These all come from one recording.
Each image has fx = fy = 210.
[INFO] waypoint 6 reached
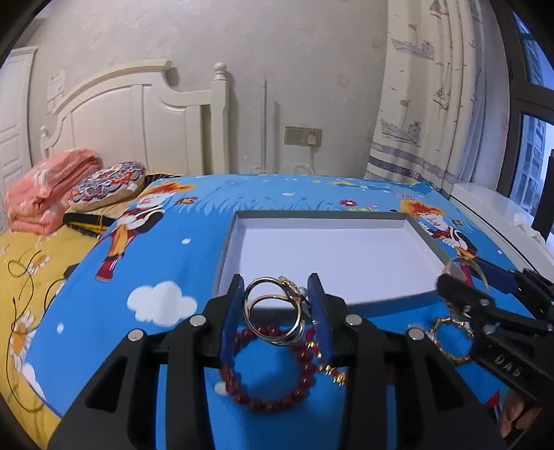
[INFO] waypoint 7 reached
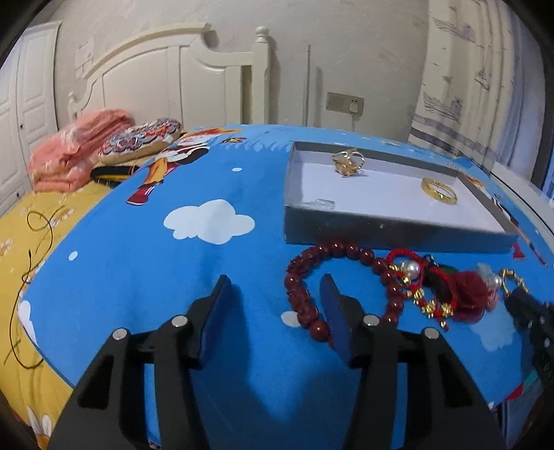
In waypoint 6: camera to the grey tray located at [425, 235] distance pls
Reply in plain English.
From the lens, the grey tray located at [425, 235] is about 10.6 inches away.
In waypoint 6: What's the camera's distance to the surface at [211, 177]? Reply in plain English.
The distance between the lens and the surface at [211, 177] is 19.7 inches.
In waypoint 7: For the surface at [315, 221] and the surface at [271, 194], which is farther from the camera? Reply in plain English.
Looking at the surface at [315, 221] and the surface at [271, 194], the one further back is the surface at [271, 194].
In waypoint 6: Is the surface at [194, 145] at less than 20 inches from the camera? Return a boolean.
False
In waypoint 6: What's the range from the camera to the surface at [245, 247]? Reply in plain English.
Along the camera's viewing axis, the surface at [245, 247] is 11.1 inches out.
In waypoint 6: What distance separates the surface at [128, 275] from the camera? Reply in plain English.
The distance from the camera to the surface at [128, 275] is 8.7 inches.
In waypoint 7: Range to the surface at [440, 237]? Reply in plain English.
The surface at [440, 237] appears at a camera distance of 5.6 inches.
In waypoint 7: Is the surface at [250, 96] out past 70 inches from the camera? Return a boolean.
False
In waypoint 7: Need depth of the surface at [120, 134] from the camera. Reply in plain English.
The distance from the camera to the surface at [120, 134] comes out to 24.8 inches.
